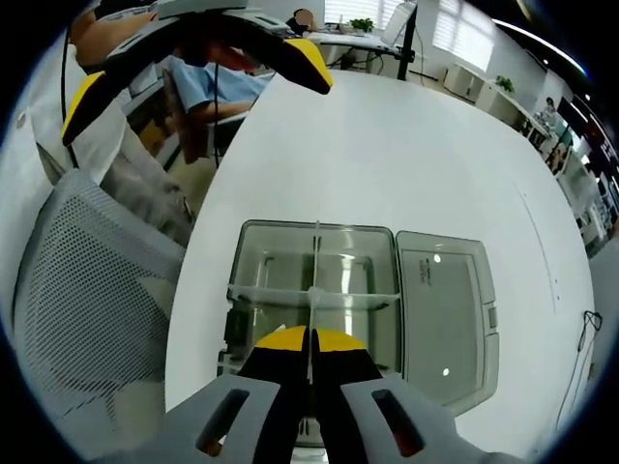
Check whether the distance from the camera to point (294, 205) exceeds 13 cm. yep
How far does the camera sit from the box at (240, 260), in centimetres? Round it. about 14 cm
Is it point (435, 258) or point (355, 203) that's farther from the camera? point (355, 203)
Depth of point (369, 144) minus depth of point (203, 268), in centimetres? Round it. about 9 cm
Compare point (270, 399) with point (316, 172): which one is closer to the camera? point (270, 399)
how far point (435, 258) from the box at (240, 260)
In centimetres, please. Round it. about 16 cm
